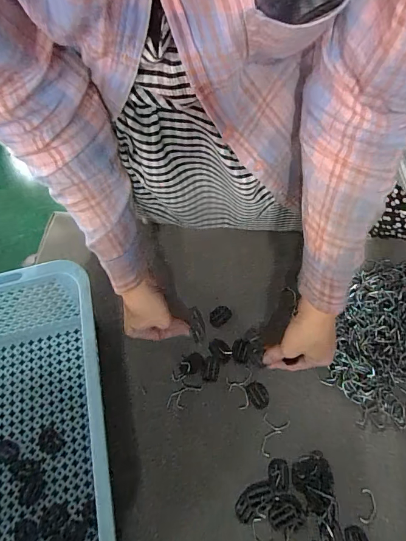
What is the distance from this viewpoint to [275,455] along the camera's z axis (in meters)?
0.469

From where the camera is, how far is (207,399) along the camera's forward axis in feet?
1.653

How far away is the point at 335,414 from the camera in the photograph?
0.483 m

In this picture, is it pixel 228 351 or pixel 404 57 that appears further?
pixel 228 351

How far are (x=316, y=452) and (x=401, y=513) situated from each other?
0.111 m

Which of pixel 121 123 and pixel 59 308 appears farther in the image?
pixel 59 308

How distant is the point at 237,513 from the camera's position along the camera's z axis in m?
0.445

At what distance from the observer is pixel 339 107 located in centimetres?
26.2

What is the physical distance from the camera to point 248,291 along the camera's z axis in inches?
22.53

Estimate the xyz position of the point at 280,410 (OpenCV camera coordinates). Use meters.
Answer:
(0.103, 0.184, 0.492)

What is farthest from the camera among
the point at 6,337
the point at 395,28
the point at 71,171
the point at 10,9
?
the point at 6,337

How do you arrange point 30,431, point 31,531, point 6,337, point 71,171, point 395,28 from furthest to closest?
point 6,337 → point 30,431 → point 31,531 → point 71,171 → point 395,28

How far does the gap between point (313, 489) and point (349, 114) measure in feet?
1.376

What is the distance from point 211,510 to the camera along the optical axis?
446 millimetres

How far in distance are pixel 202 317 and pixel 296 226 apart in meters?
0.209

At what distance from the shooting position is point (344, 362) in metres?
0.501

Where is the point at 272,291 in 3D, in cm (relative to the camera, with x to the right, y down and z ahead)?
(10.7, 3.2, 56.5)

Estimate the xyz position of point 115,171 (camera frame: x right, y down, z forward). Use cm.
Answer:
(-8.7, -9.8, 36.8)

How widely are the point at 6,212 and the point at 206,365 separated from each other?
5.432 feet

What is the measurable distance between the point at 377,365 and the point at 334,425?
0.099 meters

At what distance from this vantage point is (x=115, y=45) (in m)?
0.238

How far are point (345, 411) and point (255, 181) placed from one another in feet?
1.068
